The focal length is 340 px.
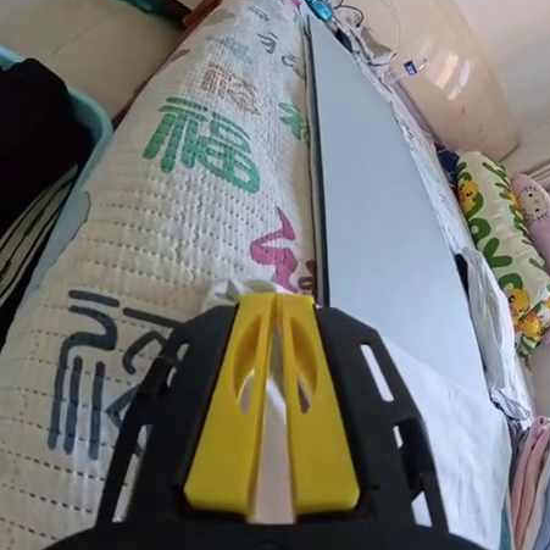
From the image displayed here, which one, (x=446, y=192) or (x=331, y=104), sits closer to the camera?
(x=331, y=104)

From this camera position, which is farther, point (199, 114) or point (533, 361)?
point (533, 361)

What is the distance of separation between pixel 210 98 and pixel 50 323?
0.786ft

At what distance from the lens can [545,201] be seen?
1.368m

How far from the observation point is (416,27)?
1473 millimetres

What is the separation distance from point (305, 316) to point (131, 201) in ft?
0.417

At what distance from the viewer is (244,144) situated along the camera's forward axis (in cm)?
27.2

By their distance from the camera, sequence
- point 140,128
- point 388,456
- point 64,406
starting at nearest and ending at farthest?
point 388,456
point 64,406
point 140,128

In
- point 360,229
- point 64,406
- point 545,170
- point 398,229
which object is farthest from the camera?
point 545,170

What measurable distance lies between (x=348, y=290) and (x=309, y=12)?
43.99 inches

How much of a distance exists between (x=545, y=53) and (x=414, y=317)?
235.2 centimetres

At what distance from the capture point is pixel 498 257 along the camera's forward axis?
1.237 meters

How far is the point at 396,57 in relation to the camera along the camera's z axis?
134.2 centimetres

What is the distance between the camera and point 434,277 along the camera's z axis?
49.1 cm

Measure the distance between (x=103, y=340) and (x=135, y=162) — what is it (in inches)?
4.76

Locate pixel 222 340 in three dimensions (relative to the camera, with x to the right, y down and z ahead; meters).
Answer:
(-0.015, 0.019, 0.097)

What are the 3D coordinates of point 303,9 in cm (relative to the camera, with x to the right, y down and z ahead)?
(8.8, -85.1, 90.4)

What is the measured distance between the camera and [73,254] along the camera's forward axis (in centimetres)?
15.5

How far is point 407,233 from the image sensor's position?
1.535 ft

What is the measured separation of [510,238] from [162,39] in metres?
1.608

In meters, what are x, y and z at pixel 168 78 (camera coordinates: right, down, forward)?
(-0.102, -0.190, 0.291)

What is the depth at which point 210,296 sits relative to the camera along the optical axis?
0.571ft

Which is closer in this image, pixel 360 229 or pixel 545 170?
pixel 360 229
